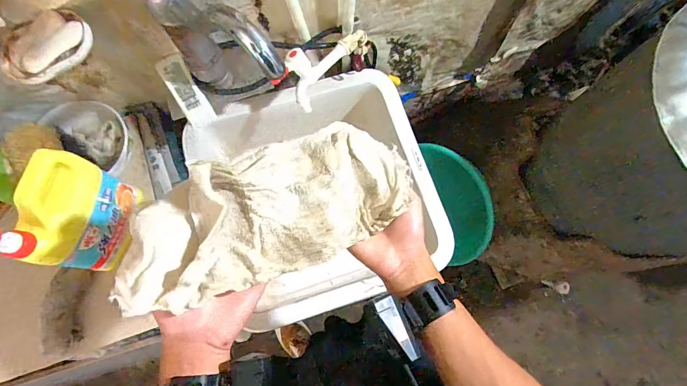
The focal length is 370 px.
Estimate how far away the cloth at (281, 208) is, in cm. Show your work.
Edge pixels: (110, 292), (413, 183)
Actual span ≈ 31.7 cm
Span in the image = √((413 - 110)² + (292 - 183)²) = 322 px
Depth = focal length × actual span / span in the image = 370 × 31.7 / 322 = 36.4 cm
